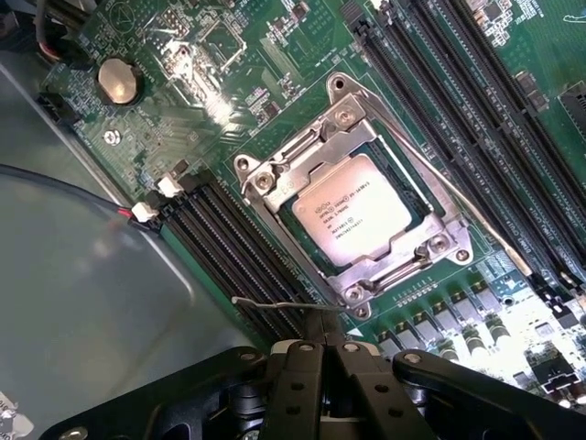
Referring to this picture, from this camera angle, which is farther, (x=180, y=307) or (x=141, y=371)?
(x=180, y=307)

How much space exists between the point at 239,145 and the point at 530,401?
0.466 feet

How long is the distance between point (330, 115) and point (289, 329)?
0.371 ft

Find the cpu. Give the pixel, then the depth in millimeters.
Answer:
(356, 218), 162 millimeters

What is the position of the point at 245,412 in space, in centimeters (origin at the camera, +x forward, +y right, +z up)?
(9.8, -1.3, -5.1)

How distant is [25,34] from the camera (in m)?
0.14

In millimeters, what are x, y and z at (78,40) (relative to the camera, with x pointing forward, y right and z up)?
(170, -102, 87)

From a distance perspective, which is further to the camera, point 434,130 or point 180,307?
point 180,307

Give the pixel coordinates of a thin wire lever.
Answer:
(288, 304)

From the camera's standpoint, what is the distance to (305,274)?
0.18 metres

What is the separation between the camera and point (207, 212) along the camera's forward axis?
18.0 cm

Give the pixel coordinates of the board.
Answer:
(513, 55)

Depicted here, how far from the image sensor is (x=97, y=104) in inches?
7.02

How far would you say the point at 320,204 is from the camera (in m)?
0.16

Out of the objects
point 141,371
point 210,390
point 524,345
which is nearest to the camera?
point 210,390

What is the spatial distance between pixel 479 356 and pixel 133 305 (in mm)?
165

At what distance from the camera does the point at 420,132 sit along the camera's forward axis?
5.93 inches

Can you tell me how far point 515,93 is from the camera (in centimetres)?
13.7

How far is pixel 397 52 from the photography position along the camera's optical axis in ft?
0.47
